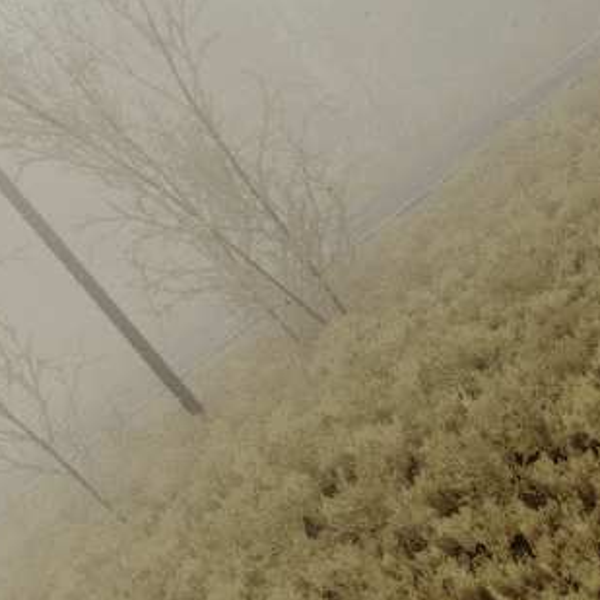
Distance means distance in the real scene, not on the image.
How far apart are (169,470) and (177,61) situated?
28.4 meters

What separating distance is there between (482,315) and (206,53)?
32.2m

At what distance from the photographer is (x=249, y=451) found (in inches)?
366

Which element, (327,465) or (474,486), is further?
(327,465)

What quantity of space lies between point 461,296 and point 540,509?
4.86m

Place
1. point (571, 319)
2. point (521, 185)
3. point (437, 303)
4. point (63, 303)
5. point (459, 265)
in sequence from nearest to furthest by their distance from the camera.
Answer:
1. point (571, 319)
2. point (437, 303)
3. point (459, 265)
4. point (521, 185)
5. point (63, 303)

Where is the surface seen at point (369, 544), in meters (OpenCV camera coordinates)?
(0.68, 2.31, 5.79)

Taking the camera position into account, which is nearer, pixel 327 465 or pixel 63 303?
pixel 327 465

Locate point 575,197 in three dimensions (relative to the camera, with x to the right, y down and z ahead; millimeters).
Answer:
(4230, -1567, 9183)

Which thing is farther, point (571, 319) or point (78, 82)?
point (78, 82)

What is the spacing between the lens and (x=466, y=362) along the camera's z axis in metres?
7.64

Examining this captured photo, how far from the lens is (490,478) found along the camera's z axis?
217 inches

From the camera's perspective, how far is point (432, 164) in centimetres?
2138

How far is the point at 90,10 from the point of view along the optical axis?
34.0 m

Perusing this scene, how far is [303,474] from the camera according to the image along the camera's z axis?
7.94 meters

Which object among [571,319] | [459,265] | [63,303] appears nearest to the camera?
[571,319]

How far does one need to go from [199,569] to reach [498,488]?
3.85 metres

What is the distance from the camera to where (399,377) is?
317 inches

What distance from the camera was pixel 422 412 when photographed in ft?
23.2

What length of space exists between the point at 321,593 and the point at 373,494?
3.41 ft

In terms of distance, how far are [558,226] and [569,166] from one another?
3.33m
